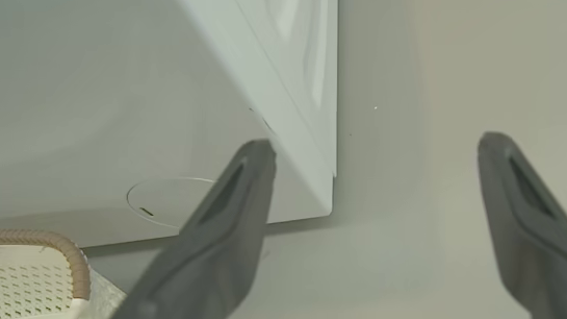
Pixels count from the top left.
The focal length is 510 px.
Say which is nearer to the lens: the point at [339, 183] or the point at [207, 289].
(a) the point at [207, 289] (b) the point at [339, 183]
a
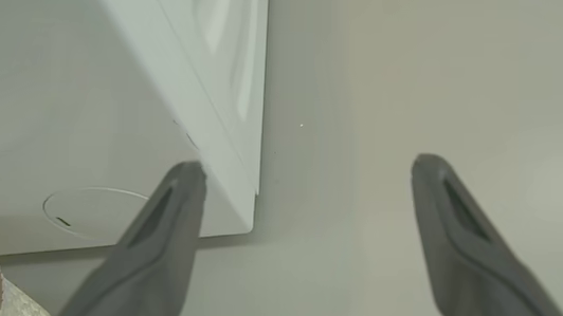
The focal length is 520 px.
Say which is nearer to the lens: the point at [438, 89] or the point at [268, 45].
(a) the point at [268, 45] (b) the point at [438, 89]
b
